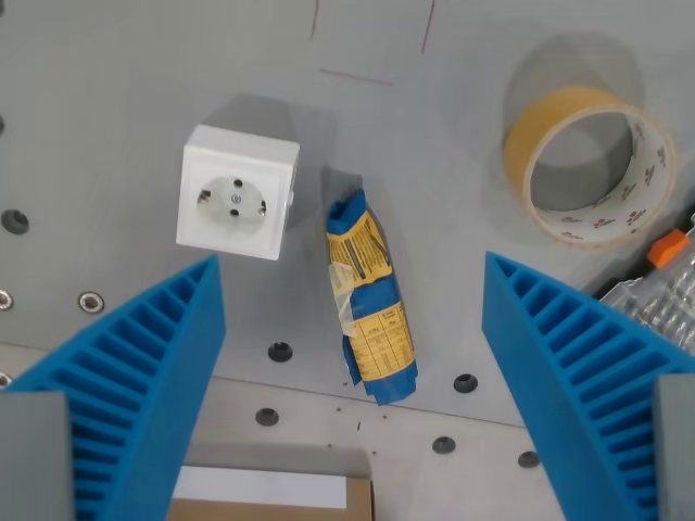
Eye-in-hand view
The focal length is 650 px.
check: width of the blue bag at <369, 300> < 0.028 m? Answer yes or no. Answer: no
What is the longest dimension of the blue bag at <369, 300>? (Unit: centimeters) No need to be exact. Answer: 15 cm
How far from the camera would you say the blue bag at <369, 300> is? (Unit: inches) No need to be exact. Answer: 17 in
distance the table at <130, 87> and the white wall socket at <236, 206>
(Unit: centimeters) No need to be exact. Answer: 9 cm
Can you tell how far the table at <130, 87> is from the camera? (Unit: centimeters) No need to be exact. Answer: 39 cm
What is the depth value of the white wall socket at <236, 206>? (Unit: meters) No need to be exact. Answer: 0.39 m
